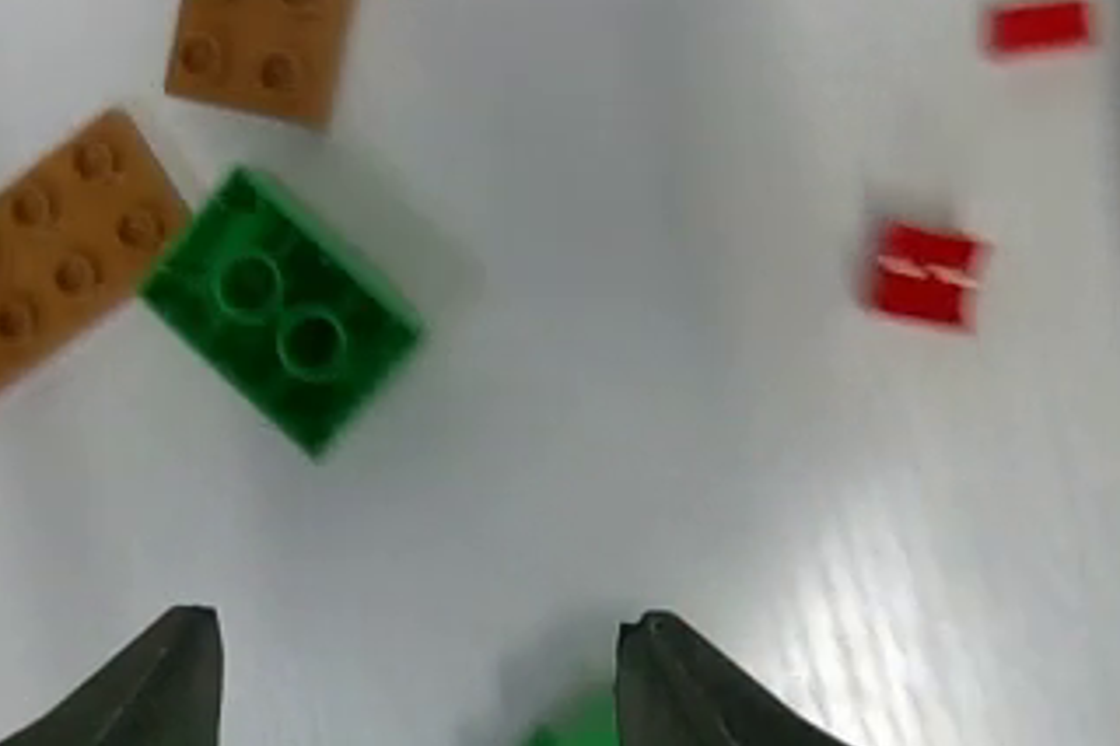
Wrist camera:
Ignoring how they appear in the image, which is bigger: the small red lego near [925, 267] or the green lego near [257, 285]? green lego
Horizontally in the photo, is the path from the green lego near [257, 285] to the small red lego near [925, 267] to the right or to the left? right
